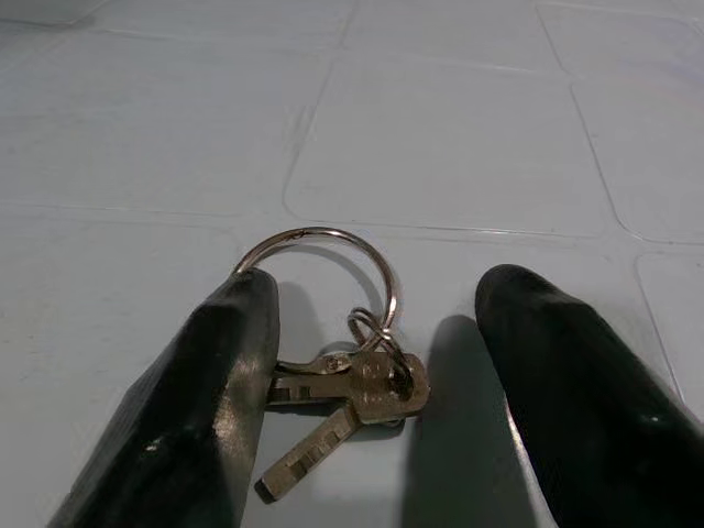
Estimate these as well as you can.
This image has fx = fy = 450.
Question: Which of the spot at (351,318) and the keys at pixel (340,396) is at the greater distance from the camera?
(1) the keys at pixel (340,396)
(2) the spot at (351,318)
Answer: 2

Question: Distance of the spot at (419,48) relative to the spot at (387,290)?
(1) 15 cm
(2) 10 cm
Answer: 1

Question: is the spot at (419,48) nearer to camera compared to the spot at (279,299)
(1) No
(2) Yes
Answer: 1

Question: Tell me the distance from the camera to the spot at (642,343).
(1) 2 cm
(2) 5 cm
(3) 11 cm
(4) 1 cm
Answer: 3

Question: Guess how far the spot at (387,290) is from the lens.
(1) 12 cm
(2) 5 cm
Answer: 1

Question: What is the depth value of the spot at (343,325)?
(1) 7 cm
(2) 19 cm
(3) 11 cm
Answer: 3

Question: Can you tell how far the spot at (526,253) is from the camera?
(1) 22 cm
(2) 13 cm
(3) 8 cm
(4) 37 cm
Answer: 2

